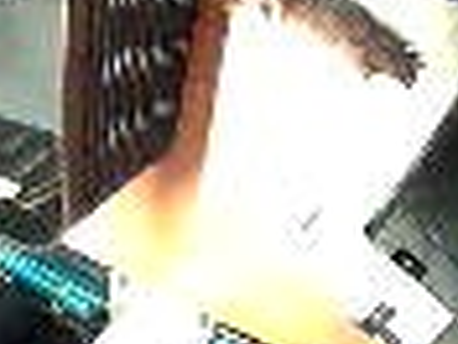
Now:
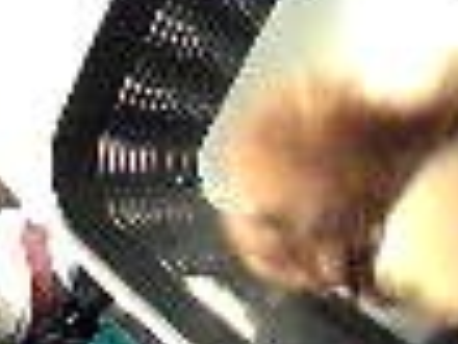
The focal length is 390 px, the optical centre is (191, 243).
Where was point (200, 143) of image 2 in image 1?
out of view
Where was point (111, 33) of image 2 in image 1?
out of view
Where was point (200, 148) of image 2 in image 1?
out of view
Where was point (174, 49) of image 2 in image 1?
out of view
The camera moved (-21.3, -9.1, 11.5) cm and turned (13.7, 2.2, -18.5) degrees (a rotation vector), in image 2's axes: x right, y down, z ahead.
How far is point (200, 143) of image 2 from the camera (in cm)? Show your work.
Same point in image 1: out of view, so can't triangulate
Estimated depth: about 29.5 cm
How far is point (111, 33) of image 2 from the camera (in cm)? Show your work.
Same point in image 1: out of view, so can't triangulate
Estimated depth: about 18.0 cm
